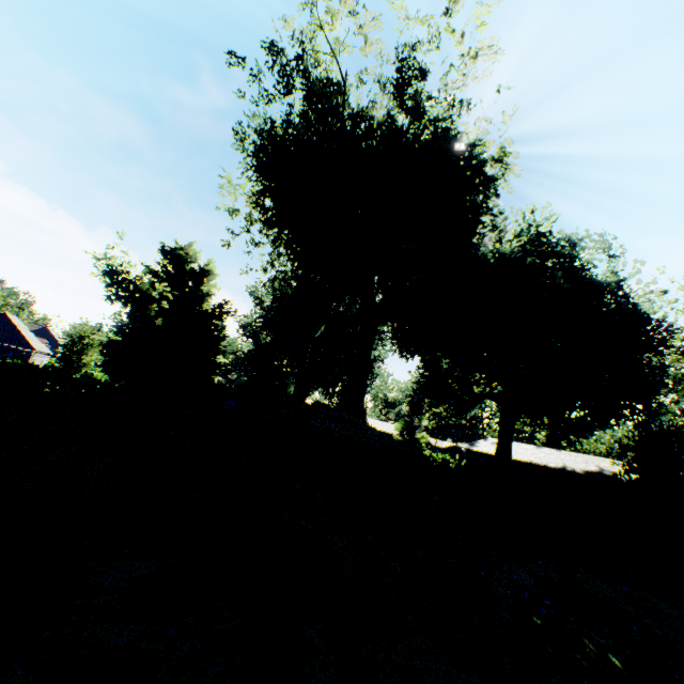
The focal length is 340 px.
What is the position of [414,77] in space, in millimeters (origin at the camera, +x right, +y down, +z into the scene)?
(3281, -12031, 15555)

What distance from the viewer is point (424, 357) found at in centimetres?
4341

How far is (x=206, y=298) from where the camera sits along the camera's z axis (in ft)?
180

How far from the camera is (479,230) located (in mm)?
29094

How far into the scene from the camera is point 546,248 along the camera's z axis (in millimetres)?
27047

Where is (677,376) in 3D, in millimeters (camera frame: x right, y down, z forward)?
(31228, 3237, 31875)

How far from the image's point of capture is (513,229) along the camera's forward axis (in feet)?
94.6

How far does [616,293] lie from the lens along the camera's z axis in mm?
28719

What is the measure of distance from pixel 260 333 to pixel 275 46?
167 feet

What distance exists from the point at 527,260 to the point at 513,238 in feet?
7.93

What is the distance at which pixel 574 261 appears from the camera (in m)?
25.5

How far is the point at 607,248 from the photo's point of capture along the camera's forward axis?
98.7 ft

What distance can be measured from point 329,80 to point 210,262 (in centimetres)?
4241

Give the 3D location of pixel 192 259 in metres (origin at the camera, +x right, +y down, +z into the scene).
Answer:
(-22.83, -12.68, 52.38)

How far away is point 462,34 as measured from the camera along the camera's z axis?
15.5 m
